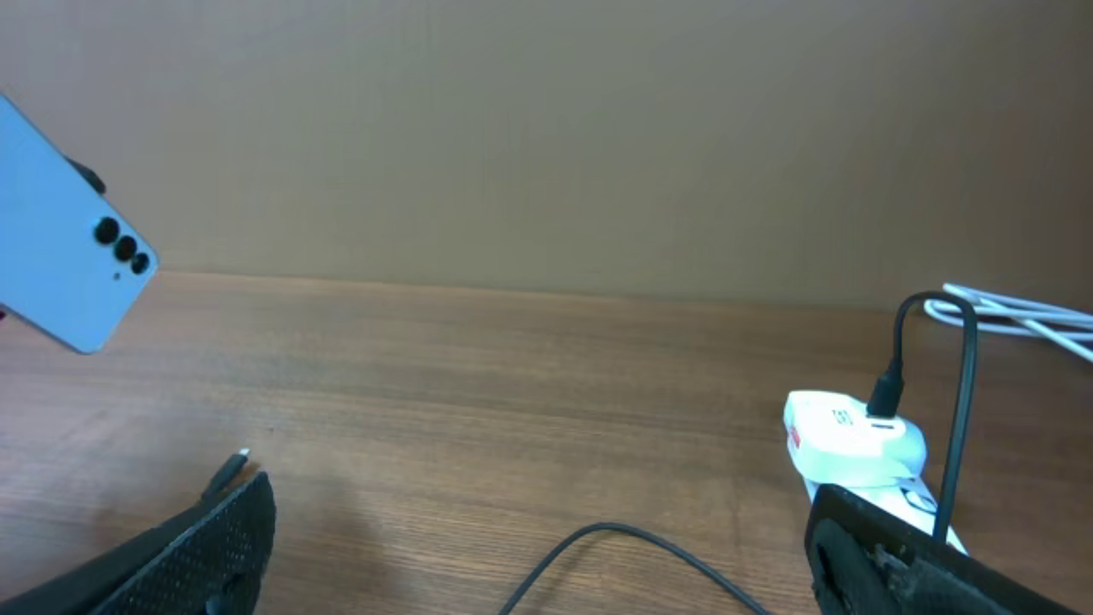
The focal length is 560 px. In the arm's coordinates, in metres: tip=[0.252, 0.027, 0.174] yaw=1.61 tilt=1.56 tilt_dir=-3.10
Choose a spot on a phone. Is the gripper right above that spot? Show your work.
Phone: pixel (77, 258)
Spot straight below the gripper: below the image
Gap right in the image ≈ -0.236 m
Gap up in the image ≈ 0.186 m
Image right, in the arm's axes = (cos(yaw), sin(yaw)) = (cos(1.61), sin(1.61)) = (-0.039, 0.999)
Image up, in the arm's axes = (-sin(yaw), cos(yaw)) = (-0.999, -0.039)
Move = gap right × image right + gap up × image up = -0.236 × (-0.039, 0.999) + 0.186 × (-0.999, -0.039) = (-0.177, -0.243) m
Goal = tip + move = (0.252, 0.027) + (-0.177, -0.243) = (0.075, -0.216) m
Length of the move = √((-0.177)² + (-0.243)²) = 0.301 m
Lined up (within 0.02 m)? 0.301 ≥ 0.02, so no
